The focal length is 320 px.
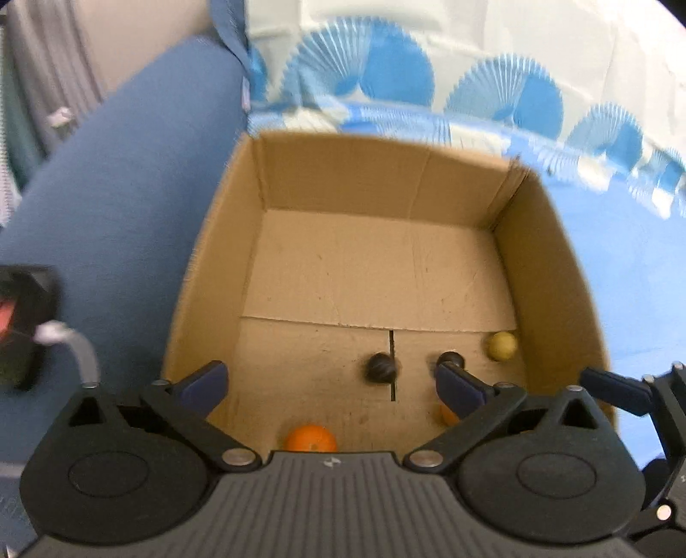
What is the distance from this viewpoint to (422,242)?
324 millimetres

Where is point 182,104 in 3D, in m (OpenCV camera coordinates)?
(-0.169, -0.202, 0.282)

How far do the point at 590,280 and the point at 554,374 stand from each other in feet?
0.757

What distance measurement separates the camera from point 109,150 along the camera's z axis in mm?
214

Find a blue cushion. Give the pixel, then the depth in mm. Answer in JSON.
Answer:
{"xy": [112, 206], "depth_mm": 192}

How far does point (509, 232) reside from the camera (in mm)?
300

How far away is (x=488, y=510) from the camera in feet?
0.136

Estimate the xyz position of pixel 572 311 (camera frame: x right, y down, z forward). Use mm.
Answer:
(189, 19, 201)

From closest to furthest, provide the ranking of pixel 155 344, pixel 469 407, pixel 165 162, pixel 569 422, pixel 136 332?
pixel 569 422 < pixel 469 407 < pixel 136 332 < pixel 155 344 < pixel 165 162

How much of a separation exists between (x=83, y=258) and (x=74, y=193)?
2.81 inches

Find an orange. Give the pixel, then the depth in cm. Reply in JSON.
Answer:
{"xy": [310, 438], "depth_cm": 19.6}

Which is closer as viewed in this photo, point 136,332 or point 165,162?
point 136,332

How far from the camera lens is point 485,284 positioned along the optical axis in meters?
0.301

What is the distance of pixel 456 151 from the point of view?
0.853 ft

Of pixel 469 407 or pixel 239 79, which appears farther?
pixel 239 79

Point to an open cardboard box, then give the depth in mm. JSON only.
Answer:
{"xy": [553, 274], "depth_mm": 229}

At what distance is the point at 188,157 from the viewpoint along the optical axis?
269mm

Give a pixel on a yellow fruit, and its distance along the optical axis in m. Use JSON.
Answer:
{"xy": [501, 345], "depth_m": 0.250}

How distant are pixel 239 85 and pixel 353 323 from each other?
1.260 ft

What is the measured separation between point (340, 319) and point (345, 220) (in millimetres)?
113

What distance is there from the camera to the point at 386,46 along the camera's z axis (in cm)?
39.9
